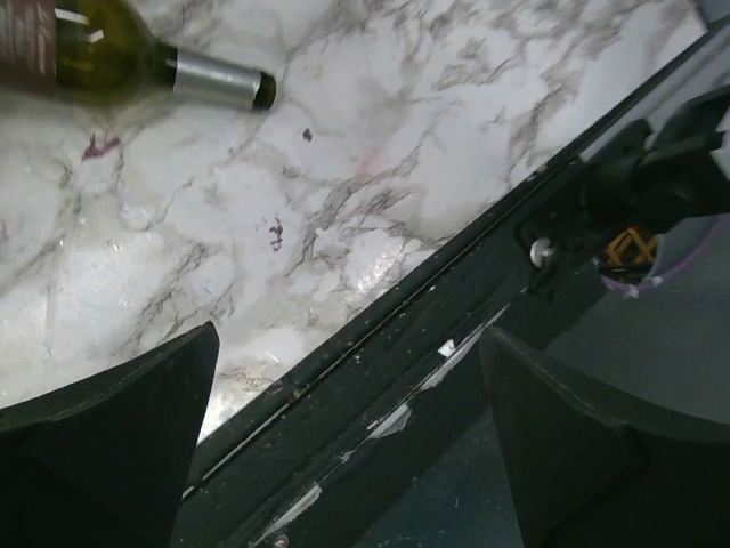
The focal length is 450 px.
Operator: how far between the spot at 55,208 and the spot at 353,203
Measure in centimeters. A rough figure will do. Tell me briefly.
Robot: Approximately 21 cm.
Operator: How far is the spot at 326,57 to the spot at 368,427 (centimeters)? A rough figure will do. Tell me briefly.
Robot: 30 cm or so.
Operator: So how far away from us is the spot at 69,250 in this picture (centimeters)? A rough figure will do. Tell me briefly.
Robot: That's 30 cm.
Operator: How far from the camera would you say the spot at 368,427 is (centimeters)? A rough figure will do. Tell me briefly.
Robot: 37 cm or so.
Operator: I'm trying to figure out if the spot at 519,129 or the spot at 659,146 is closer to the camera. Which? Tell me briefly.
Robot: Closer: the spot at 659,146
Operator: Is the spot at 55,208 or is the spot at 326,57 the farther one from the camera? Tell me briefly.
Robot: The spot at 326,57 is more distant.
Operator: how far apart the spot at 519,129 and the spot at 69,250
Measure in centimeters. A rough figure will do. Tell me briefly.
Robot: It comes to 38 cm.
